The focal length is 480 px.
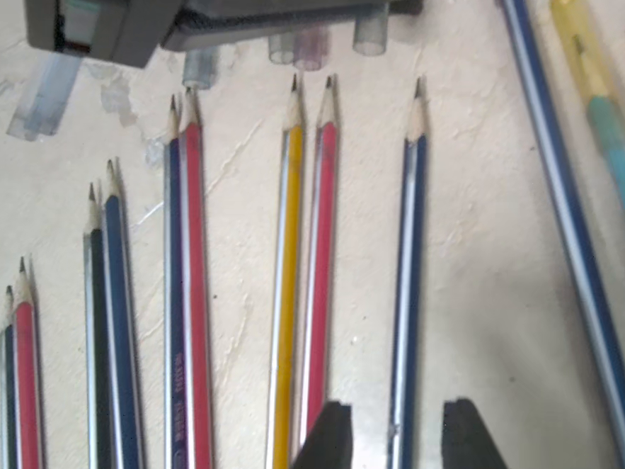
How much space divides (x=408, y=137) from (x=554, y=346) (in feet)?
0.229

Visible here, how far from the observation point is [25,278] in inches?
8.81

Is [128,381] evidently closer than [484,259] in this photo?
No

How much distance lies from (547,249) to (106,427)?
0.160 metres

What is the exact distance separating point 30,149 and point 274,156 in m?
0.128

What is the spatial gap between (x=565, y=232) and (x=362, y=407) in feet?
0.251

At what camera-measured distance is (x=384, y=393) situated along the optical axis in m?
0.146

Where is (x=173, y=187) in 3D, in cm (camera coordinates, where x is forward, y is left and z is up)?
(18.5, 4.9, 1.7)

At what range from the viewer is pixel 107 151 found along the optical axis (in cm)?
21.3

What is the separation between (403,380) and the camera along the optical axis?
14.0 cm

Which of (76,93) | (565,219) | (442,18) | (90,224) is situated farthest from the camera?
(76,93)

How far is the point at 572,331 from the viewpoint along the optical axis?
0.121 meters

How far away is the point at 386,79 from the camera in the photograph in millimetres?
153

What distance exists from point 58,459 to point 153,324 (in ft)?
0.196

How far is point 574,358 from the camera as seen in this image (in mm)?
121

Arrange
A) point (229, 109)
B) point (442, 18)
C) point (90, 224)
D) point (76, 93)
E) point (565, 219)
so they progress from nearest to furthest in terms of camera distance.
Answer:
1. point (565, 219)
2. point (442, 18)
3. point (229, 109)
4. point (90, 224)
5. point (76, 93)

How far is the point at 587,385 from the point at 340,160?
9.5 cm

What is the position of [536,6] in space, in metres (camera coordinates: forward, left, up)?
(0.130, -0.068, 0.065)

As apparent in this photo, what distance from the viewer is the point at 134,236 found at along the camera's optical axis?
0.200 m

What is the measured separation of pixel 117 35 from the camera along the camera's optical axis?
12.3 cm

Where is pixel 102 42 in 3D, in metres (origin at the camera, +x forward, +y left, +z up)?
(0.128, 0.052, 0.047)

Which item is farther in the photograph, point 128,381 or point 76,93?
point 76,93

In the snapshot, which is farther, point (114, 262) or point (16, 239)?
point (16, 239)
